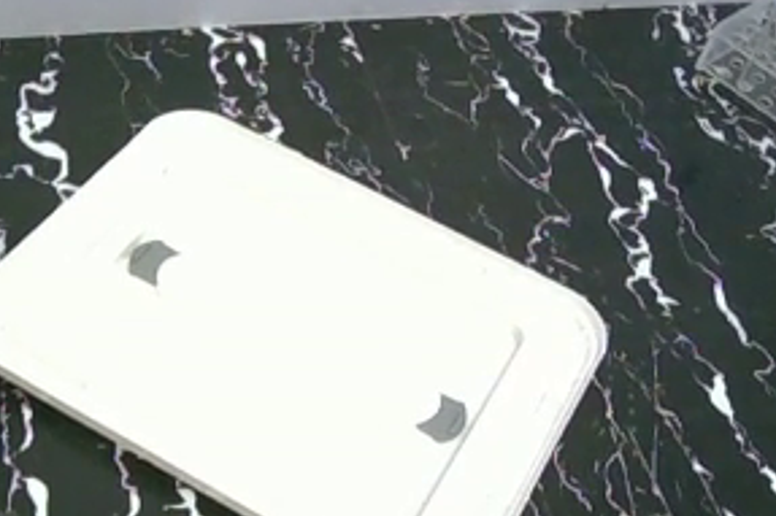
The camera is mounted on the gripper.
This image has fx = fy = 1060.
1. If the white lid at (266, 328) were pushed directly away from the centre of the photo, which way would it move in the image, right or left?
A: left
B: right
A
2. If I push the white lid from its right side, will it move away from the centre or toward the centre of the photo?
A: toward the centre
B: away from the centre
B
